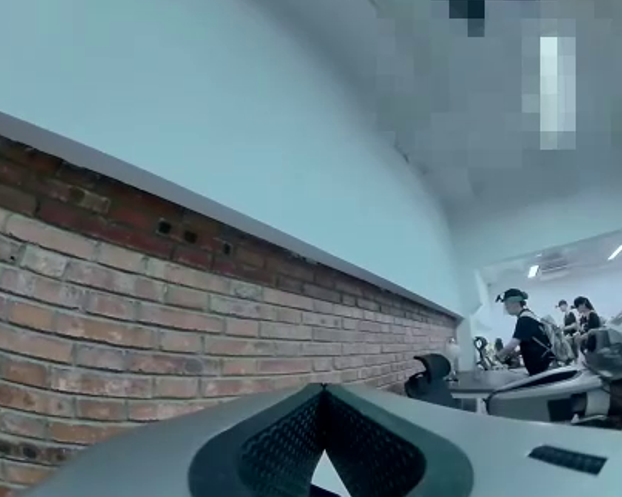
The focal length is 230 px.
lens-to-point at (338, 272) distance: 112 cm.
Euclidean distance the point at (272, 193) to the point at (338, 272): 54 cm.
true distance the point at (267, 349) to the point at (290, 179): 60 cm.
dist the point at (318, 371) to the point at (391, 84): 236 cm.
viewer distance to the point at (267, 349): 73 cm.
the point at (318, 371) camera distance: 85 cm.
depth reading for the point at (272, 193): 75 cm.
estimated depth of the point at (391, 84): 186 cm.
